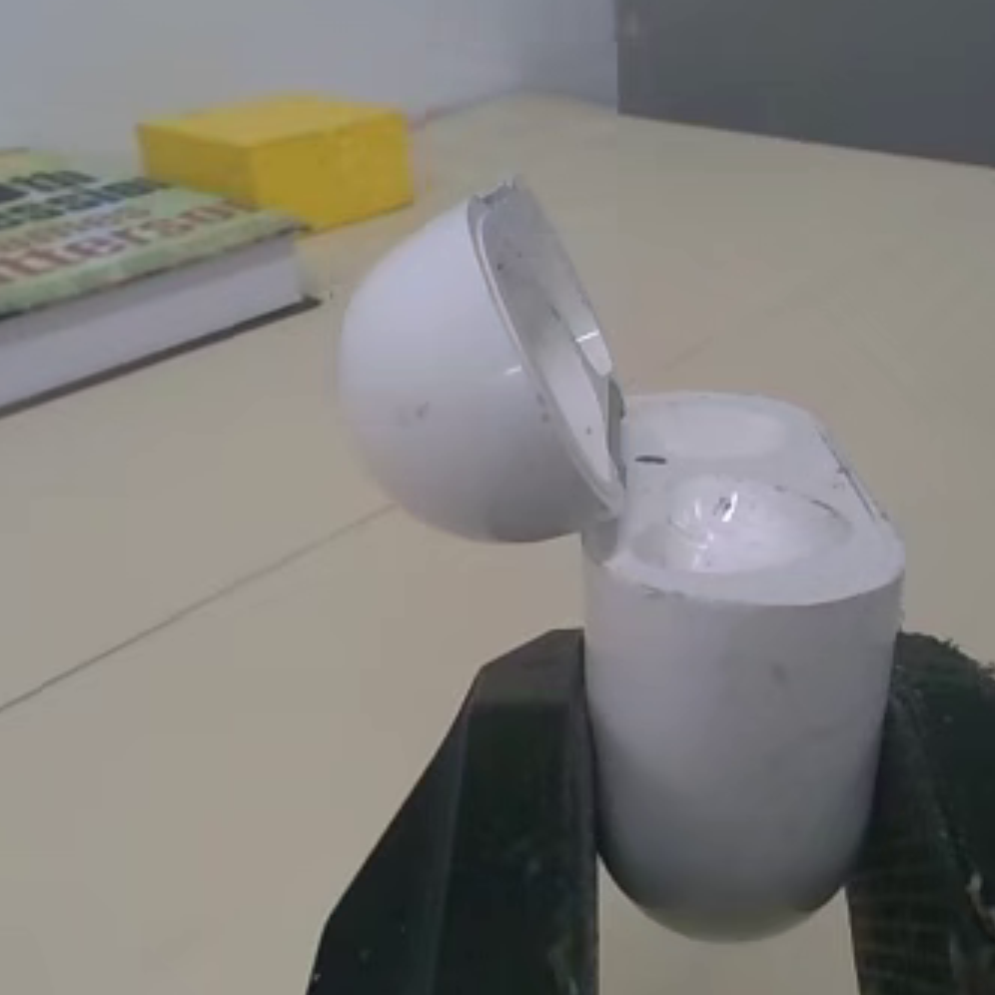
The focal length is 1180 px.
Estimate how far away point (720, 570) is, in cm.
7.0
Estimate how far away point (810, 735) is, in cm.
7.2
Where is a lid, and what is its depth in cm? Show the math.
Location: (481, 403)
Opposite edges: (410, 238), (549, 536)
Size in pixels = sqrt((549 - 410)^2 + (536 - 238)^2) = 329 px
True size: about 2.0 cm
Distance = focal length * true size / size in pixels = 1180 * 2.0 / 329 = 7.2 cm
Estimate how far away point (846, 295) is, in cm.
48.8
